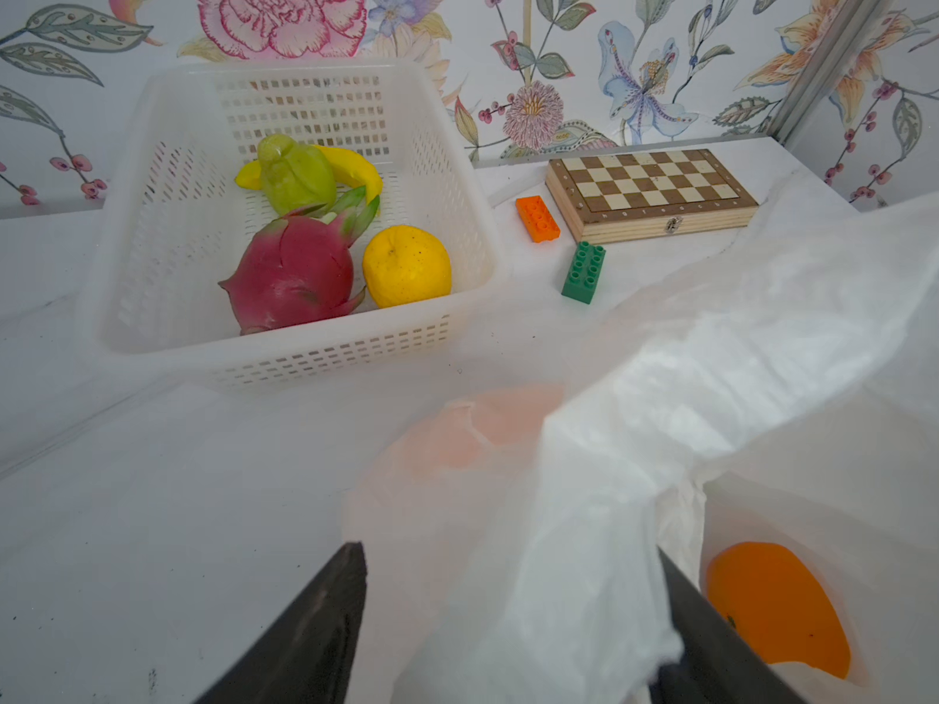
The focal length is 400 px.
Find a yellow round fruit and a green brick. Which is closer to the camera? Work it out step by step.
Yellow round fruit: pixel (409, 264), depth ≈ 31.5 cm
Green brick: pixel (582, 274), depth ≈ 41.0 cm
Depths: 31.5 < 41.0
Closer: yellow round fruit
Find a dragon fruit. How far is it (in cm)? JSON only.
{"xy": [296, 274], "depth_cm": 28.8}
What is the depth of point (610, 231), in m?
0.454
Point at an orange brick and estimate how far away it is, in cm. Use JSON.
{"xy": [538, 217], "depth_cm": 46.7}
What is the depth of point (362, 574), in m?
0.092
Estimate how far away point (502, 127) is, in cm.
55.4
